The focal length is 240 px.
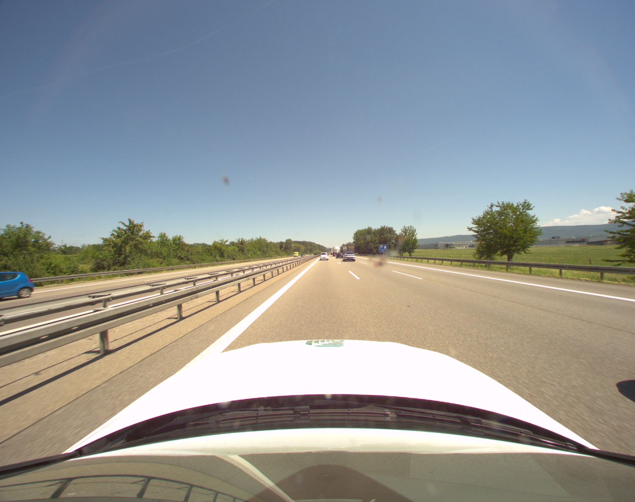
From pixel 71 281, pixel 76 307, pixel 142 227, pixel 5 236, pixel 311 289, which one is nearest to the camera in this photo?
pixel 76 307

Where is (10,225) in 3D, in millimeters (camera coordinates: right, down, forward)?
(-25633, -1964, 19548)

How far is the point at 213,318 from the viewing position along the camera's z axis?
5.62 metres

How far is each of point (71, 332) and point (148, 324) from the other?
2538mm

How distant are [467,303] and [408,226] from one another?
5199 centimetres

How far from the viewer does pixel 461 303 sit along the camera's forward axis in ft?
22.6

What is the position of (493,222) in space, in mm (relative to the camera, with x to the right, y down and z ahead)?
(17358, -2684, 24098)

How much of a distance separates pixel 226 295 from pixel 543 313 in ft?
31.2

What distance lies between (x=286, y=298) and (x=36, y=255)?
2917cm

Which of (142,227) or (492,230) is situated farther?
(142,227)

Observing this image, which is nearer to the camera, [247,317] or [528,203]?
[247,317]

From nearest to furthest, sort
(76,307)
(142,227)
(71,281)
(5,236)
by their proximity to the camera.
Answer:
(76,307) → (71,281) → (5,236) → (142,227)

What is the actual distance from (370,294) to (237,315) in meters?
4.64

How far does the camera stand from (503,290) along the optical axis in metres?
9.18

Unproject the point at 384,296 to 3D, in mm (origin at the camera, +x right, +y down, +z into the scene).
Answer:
(2111, 1581, 8055)

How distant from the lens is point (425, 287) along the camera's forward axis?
10172 mm

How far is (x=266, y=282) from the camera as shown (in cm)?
1291

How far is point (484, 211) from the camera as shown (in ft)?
86.6

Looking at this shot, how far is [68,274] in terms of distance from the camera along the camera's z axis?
1456 centimetres

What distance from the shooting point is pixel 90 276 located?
22.6 metres

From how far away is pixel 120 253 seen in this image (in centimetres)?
2926

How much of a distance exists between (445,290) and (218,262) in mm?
47459

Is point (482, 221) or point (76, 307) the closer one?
point (76, 307)
